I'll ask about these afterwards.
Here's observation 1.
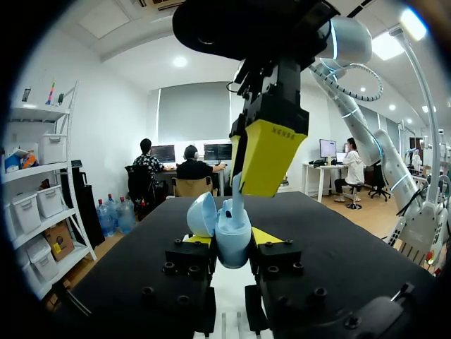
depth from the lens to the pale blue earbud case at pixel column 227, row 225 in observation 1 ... 0.09 meters.
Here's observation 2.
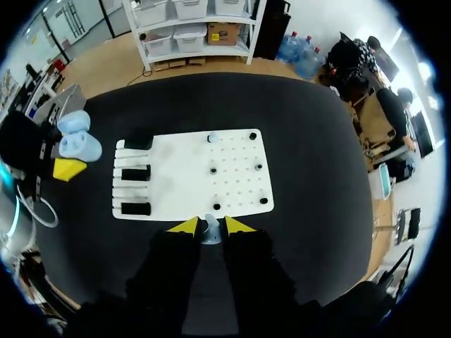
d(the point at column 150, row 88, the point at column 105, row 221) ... 0.33 meters.
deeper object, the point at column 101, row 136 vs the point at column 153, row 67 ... The point at column 153, row 67.
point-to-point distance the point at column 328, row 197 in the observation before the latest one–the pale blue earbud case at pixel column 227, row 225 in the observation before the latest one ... 3.14 meters.
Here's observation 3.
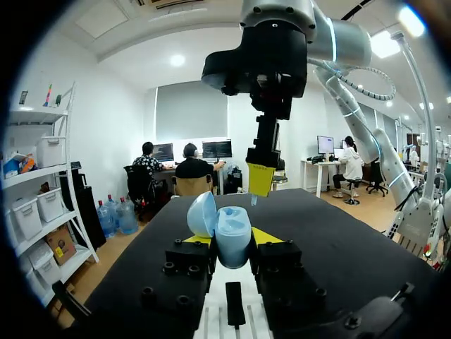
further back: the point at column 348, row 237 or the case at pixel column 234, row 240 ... The point at column 348, row 237.
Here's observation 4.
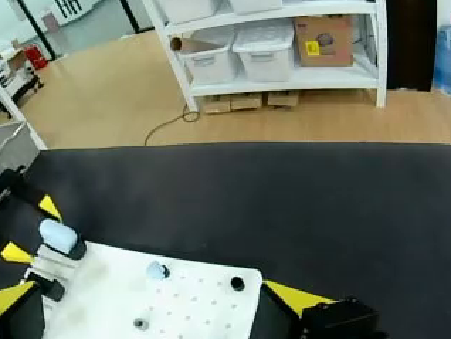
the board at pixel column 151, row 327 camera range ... 0.25 meters.
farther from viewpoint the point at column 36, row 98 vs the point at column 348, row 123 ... The point at column 36, row 98.
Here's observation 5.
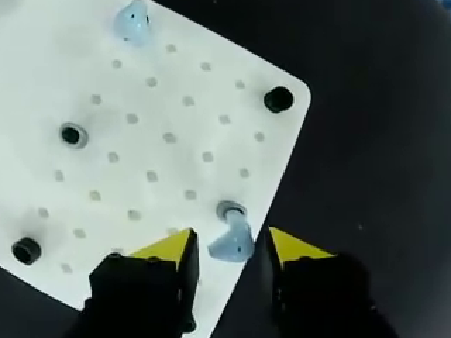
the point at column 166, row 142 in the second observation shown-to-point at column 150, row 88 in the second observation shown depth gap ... 0.05 meters.
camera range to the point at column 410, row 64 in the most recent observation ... 0.19 meters.
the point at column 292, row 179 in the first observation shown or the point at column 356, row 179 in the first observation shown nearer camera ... The point at column 356, row 179 in the first observation shown.
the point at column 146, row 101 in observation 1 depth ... 2.60 meters.
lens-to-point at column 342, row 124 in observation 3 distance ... 2.72 meters.
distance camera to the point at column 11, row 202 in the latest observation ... 0.12 meters.
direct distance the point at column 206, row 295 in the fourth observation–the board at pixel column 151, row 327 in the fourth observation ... 0.06 meters.
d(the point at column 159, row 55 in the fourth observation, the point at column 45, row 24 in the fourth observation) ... 2.26 meters.
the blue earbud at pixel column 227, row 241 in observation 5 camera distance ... 0.11 meters.
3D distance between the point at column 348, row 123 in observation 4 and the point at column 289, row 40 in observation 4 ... 0.51 meters.
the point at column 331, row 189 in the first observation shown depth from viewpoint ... 2.69 meters.
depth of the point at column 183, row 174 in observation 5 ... 0.14 meters.
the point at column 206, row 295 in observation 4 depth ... 0.27 meters.
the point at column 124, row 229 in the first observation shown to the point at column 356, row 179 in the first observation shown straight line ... 3.51 meters.
